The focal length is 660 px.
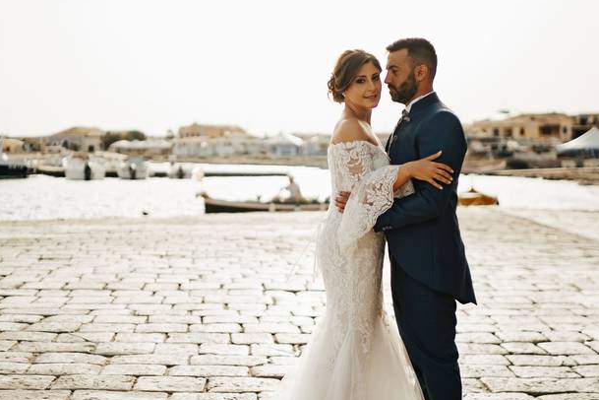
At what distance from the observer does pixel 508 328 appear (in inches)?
210

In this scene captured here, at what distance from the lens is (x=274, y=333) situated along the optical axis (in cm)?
502

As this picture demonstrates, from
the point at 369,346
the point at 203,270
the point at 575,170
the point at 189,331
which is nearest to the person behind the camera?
the point at 369,346

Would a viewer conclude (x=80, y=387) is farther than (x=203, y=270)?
No

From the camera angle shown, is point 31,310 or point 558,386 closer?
point 558,386

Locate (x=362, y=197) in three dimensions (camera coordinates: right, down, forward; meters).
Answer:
(0.25, -0.01, 2.69)

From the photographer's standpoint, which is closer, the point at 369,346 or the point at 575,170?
the point at 369,346

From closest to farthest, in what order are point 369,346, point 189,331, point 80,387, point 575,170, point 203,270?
point 369,346, point 80,387, point 189,331, point 203,270, point 575,170

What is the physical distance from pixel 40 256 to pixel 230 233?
14.0ft

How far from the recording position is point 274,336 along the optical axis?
4934 mm

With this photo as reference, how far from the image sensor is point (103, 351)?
444 cm

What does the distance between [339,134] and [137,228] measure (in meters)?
11.4

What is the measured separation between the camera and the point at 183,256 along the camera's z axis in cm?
919

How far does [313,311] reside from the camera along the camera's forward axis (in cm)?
581

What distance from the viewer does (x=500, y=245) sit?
34.9ft

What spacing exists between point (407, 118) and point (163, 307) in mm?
3690

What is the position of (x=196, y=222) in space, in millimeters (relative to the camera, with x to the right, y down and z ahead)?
(-2402, 517, 15291)

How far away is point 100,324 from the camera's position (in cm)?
518

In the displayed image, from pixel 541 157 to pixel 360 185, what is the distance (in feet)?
264

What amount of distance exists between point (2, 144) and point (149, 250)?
70.3m

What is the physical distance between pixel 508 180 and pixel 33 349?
6244cm

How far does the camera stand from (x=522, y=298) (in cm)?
655

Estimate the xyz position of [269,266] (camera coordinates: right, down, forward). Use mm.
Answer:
(-389, 842, 8359)
